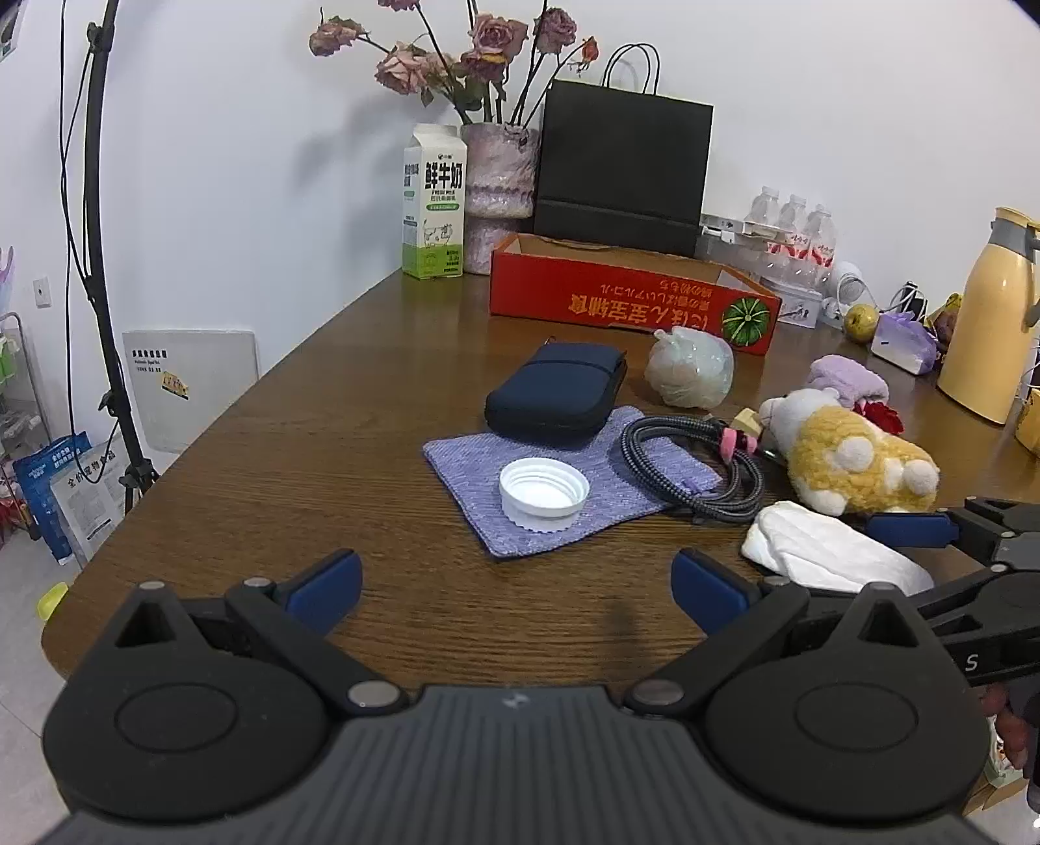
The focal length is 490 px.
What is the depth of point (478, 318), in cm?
50.7
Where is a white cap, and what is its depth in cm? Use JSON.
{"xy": [543, 491], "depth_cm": 21.5}
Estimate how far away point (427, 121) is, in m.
0.70
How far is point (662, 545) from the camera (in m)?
0.21
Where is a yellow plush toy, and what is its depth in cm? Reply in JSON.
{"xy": [843, 465], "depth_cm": 21.6}
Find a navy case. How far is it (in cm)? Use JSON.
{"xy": [558, 400], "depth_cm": 27.5}
